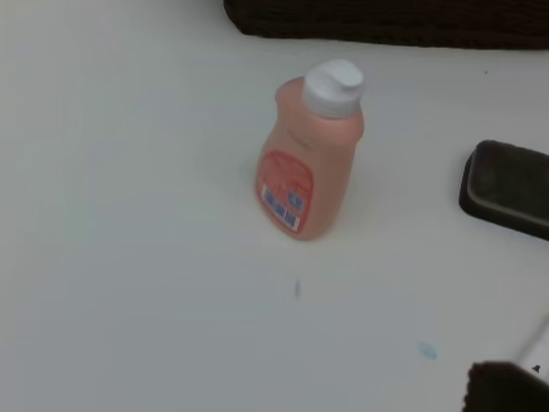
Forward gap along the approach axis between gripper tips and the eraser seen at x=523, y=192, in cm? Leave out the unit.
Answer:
30.1
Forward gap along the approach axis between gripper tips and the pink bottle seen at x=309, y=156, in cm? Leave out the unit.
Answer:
24.4
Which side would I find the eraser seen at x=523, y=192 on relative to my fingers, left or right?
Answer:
right
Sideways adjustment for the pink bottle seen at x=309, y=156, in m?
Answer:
right: 0.058
